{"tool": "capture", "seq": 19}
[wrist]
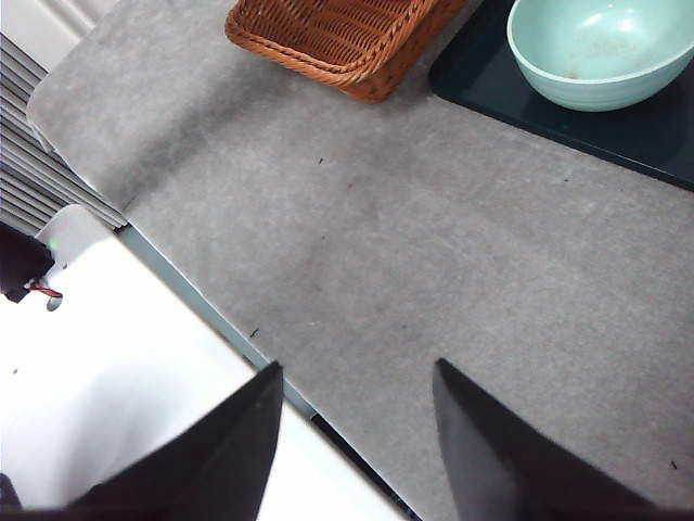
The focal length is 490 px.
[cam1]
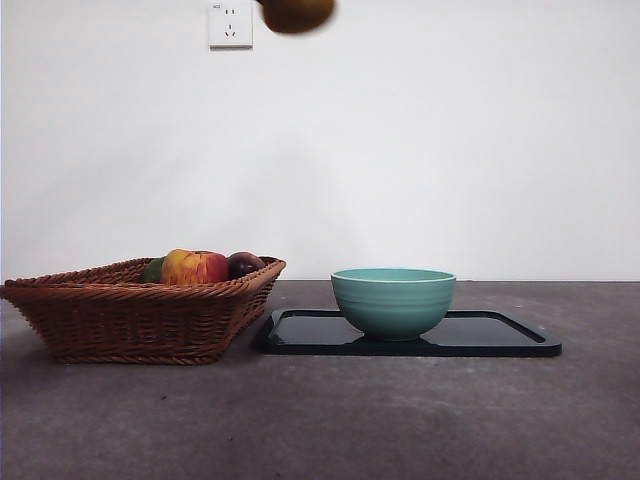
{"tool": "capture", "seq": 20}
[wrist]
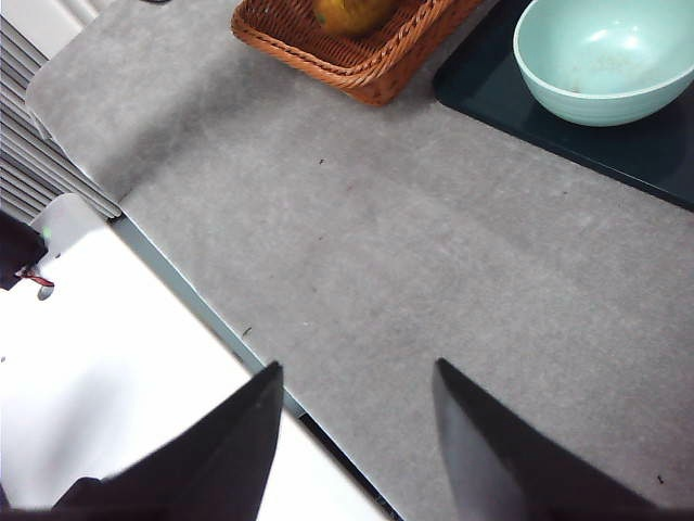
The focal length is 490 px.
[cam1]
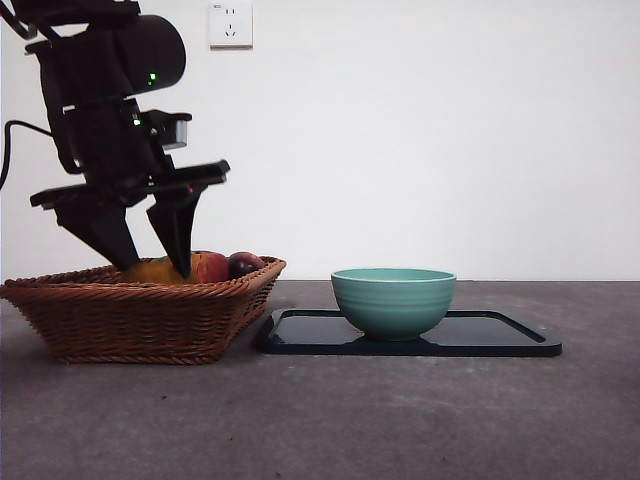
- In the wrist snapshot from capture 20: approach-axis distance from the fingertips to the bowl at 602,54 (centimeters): 29.2
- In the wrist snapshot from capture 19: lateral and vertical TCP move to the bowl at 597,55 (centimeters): right: 17.6 / up: 8.1
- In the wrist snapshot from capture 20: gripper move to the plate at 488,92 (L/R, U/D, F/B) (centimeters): right: 10.6 / up: 5.4 / forward: 31.0
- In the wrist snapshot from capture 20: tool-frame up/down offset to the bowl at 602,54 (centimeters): up: 8.2
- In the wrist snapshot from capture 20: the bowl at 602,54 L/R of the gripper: right
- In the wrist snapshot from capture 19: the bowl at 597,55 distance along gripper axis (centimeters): 28.4
